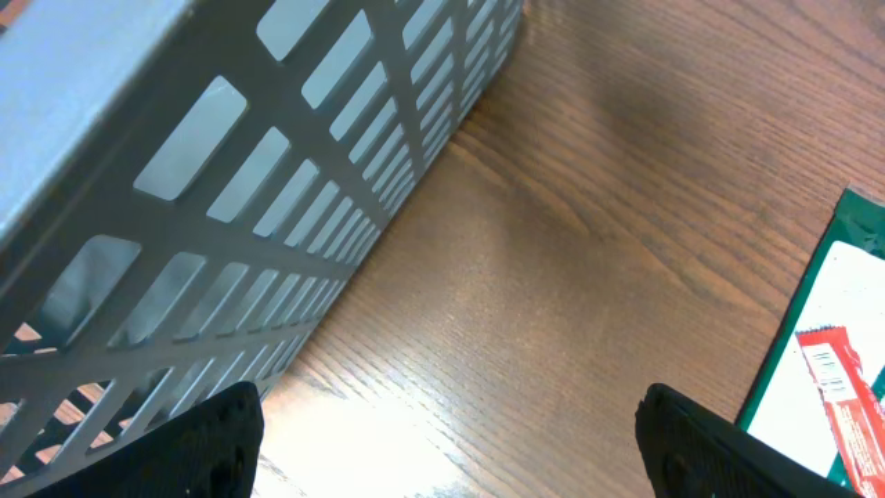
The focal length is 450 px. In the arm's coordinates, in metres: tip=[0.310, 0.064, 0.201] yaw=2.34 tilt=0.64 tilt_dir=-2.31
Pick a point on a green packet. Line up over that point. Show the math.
Green packet: pixel (840, 292)
Where the gripper would land: (459, 358)
Offset right in the image ≈ 0.241 m
Offset up in the image ≈ 0.042 m
Image right, in the arm's axes = (cos(yaw), sin(yaw)) = (cos(2.34), sin(2.34)) = (-0.696, 0.718)
Image up, in the arm's axes = (-sin(yaw), cos(yaw)) = (-0.718, -0.696)
Move = offset right · image right + offset up · image up = 0.241 · (-0.696, 0.718) + 0.042 · (-0.718, -0.696) = (-0.198, 0.144) m
Goal = tip + move = (0.310, 0.064) + (-0.198, 0.144) = (0.112, 0.208) m
Length of the move = √((-0.198)² + 0.144²) = 0.245 m
Lined up to begin with (within 0.02 m)? 0.245 ≥ 0.02, so no
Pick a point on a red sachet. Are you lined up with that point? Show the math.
Red sachet: pixel (852, 407)
Where the gripper would land: (459, 358)
Offset right in the image ≈ 0.236 m
Offset up in the image ≈ -0.027 m
Image right, in the arm's axes = (cos(yaw), sin(yaw)) = (cos(2.34), sin(2.34)) = (-0.696, 0.718)
Image up, in the arm's axes = (-sin(yaw), cos(yaw)) = (-0.718, -0.696)
Move = offset right · image right + offset up · image up = 0.236 · (-0.696, 0.718) + (-0.027) · (-0.718, -0.696) = (-0.145, 0.188) m
Goal = tip + move = (0.310, 0.064) + (-0.145, 0.188) = (0.165, 0.252) m
Length of the move = √((-0.145)² + 0.188²) = 0.237 m
Lined up (within 0.02 m)? 0.237 ≥ 0.02, so no
